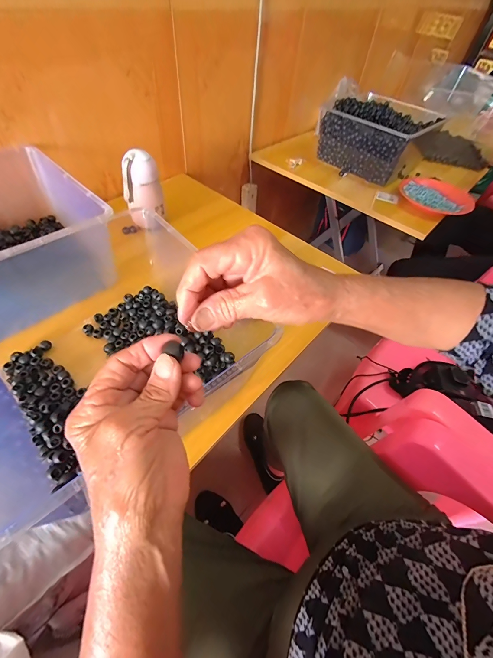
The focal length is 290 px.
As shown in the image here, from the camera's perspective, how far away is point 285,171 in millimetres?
890

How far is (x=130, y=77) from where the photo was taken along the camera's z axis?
581 millimetres

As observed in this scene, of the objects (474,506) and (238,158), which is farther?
(238,158)

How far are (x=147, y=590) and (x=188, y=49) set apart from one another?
2.971 feet

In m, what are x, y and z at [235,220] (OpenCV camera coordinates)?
(-0.027, -0.272, 0.718)

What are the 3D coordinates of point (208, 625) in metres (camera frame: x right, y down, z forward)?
(-0.042, 0.330, 0.318)

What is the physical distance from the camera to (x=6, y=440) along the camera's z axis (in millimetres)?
422

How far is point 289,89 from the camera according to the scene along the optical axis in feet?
3.14

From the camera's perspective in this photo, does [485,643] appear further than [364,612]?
No

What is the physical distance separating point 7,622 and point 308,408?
1.565 feet

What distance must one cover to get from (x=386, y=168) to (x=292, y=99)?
461mm

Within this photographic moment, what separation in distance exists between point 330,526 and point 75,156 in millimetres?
822

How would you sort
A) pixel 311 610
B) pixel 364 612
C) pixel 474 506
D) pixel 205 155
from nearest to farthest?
1. pixel 364 612
2. pixel 311 610
3. pixel 474 506
4. pixel 205 155

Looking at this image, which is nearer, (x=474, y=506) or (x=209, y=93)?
(x=474, y=506)

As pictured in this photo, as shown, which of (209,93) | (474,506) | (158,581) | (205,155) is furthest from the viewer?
(205,155)

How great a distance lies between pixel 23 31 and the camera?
1.493 feet

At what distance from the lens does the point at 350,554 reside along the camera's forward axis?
12.63 inches

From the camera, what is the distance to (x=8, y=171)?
1.748ft

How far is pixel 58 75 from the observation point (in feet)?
1.69

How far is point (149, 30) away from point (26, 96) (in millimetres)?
272

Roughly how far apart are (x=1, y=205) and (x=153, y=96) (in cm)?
39.1

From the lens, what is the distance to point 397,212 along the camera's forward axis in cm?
77.3

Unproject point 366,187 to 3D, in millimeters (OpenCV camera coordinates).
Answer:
(359, -422, 855)
